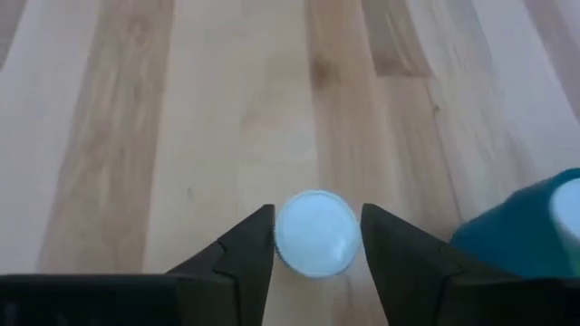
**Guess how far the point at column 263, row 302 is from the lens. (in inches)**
3.3 in

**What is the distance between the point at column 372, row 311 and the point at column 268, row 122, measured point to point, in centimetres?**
11.3 cm

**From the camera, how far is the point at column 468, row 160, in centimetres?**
17.5 cm

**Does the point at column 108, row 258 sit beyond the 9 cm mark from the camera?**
Yep

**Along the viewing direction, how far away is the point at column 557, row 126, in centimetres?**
19.0 cm

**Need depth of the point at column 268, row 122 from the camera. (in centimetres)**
17.2 cm

